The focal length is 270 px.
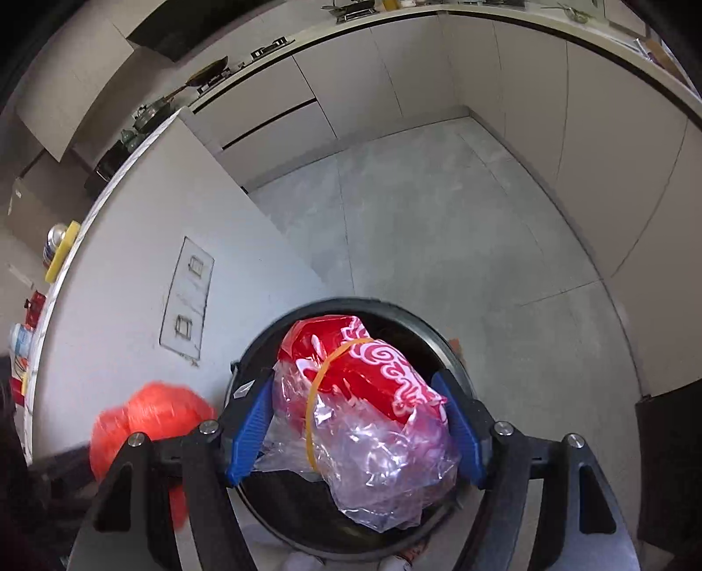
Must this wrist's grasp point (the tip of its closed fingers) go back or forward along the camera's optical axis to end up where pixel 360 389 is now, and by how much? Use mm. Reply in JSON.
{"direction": "back", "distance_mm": 52}

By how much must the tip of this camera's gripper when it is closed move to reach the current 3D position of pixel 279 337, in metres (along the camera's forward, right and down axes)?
(0.131, -0.073, -0.003)

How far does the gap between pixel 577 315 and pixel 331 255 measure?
3.429 feet

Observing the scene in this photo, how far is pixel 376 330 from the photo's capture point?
0.788 feet

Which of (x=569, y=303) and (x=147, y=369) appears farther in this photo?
(x=569, y=303)

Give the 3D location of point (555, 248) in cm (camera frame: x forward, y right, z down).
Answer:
(81.0, 79.3, -21.0)

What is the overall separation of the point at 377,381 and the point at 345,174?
1.569 metres

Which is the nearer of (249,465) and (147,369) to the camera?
(249,465)

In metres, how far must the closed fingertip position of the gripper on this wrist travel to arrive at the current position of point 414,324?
0.101

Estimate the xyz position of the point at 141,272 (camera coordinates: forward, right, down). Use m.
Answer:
(0.272, -0.275, -0.040)

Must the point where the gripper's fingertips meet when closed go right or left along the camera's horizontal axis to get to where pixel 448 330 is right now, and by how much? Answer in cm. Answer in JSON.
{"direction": "right", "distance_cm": 32.8}

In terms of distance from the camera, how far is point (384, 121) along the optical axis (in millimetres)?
1389

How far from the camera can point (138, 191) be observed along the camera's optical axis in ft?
0.885

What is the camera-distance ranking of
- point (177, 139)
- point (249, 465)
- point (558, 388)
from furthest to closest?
point (558, 388) > point (177, 139) > point (249, 465)

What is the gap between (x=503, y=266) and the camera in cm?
87.8

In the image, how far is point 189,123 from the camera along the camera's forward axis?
38.1 cm

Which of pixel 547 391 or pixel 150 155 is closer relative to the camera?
pixel 150 155

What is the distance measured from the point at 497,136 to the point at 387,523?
1611 mm

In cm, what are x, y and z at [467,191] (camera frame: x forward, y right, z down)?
(107.9, 53.4, -51.2)

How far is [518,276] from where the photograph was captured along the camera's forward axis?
0.839m

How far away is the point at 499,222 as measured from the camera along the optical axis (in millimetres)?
955

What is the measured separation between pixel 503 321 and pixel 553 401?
0.324 metres

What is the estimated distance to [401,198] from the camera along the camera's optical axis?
3.952ft

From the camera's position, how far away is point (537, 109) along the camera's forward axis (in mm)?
622

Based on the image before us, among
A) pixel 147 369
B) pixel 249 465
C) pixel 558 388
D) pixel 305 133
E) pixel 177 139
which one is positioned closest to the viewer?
pixel 249 465

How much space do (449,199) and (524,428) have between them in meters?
0.975

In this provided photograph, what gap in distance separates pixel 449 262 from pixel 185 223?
0.882m
